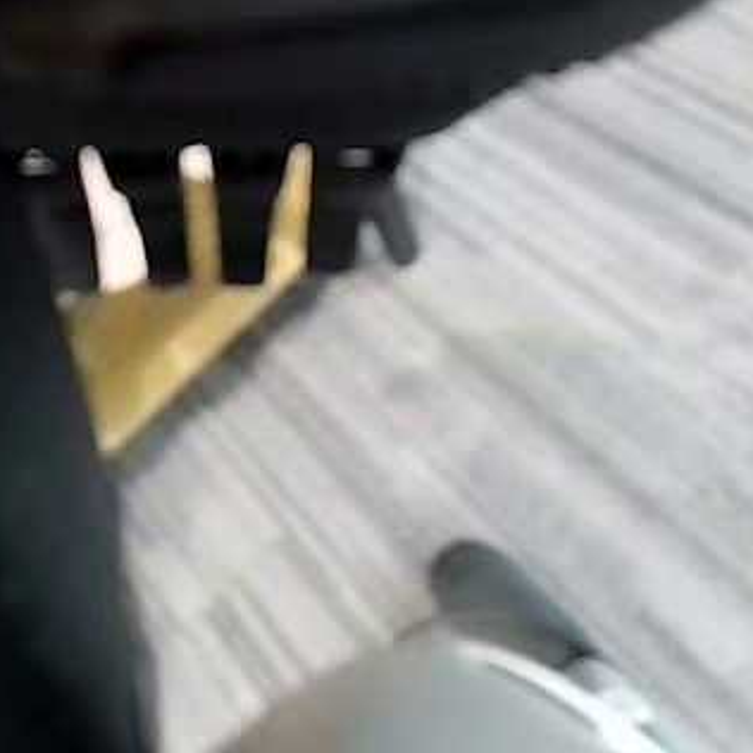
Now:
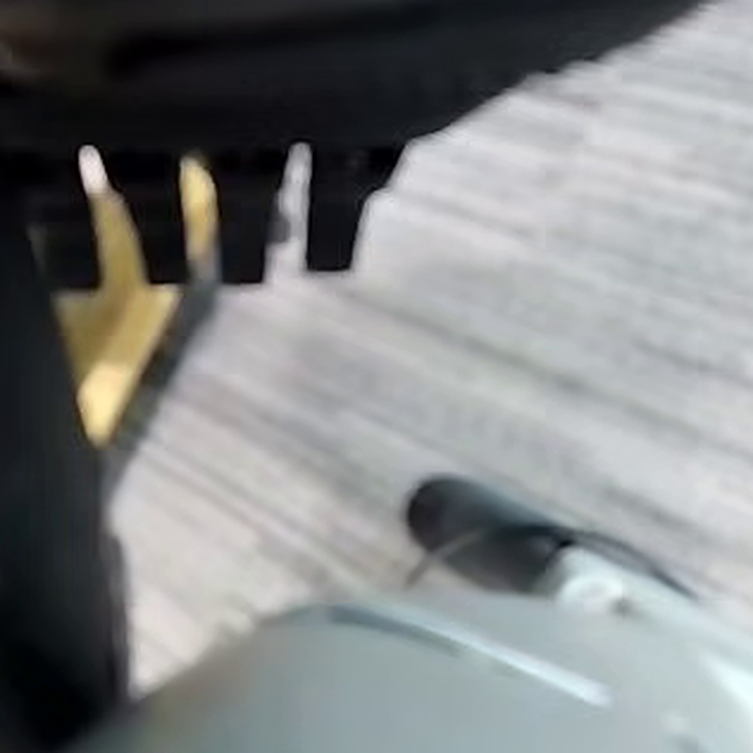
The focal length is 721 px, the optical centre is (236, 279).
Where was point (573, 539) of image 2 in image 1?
[592, 652]
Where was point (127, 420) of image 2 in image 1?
[198, 379]
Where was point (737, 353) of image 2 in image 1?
out of view
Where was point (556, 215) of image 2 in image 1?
[685, 332]
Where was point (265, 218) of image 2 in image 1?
on the gripper
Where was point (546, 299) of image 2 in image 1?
[646, 410]
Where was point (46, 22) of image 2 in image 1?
on the gripper
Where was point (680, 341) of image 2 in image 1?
out of view
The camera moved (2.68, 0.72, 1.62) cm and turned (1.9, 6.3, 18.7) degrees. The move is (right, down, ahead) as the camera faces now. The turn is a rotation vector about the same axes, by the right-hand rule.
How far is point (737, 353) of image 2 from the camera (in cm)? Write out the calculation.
Same point in image 1: out of view, so can't triangulate
Depth by eye ≈ 49.9 cm
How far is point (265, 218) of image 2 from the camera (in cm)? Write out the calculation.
Same point in image 1: it moves with the camera, so can't triangulate
Depth by eye ≈ 13.6 cm
